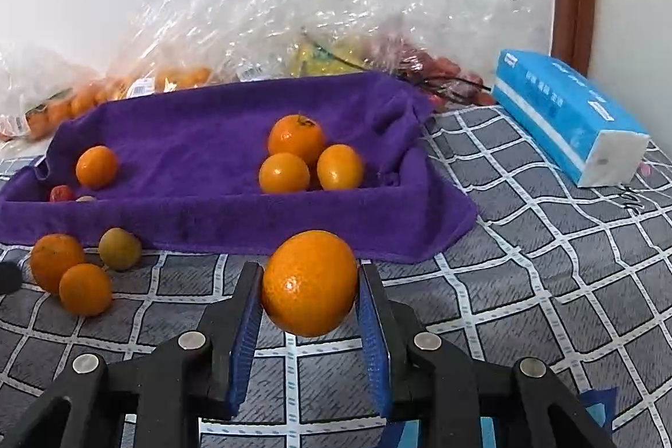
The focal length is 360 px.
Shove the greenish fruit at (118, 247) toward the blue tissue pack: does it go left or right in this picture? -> right
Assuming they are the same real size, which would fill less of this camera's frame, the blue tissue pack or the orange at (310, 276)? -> the blue tissue pack
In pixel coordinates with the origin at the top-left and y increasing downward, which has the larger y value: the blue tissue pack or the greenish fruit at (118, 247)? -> the greenish fruit
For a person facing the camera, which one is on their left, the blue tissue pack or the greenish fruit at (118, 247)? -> the blue tissue pack
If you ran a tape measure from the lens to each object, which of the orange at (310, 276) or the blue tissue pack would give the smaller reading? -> the orange
